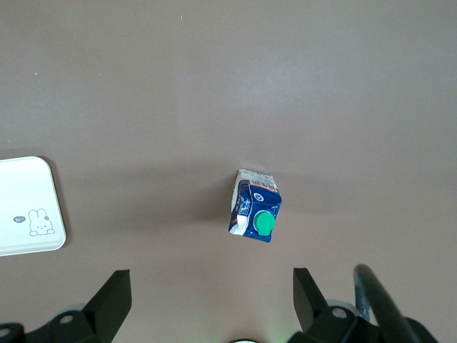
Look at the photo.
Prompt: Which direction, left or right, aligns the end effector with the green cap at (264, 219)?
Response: Right.

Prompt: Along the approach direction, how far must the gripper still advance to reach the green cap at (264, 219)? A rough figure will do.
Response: 25 centimetres.

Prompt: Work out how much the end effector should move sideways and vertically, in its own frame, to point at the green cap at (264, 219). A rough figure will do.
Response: 6 centimetres to the right, 4 centimetres down.

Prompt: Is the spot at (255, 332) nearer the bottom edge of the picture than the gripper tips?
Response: Yes.

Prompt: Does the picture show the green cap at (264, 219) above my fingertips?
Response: Yes.

